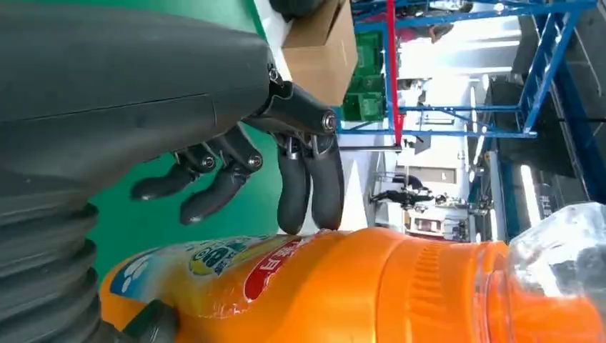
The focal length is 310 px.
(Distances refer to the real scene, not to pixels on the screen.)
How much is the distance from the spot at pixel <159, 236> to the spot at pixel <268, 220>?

Roughly 36.7 centimeters

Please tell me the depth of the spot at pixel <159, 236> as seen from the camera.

Roughly 43.1 centimeters

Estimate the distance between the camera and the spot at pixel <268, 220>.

Roughly 78.0 centimeters

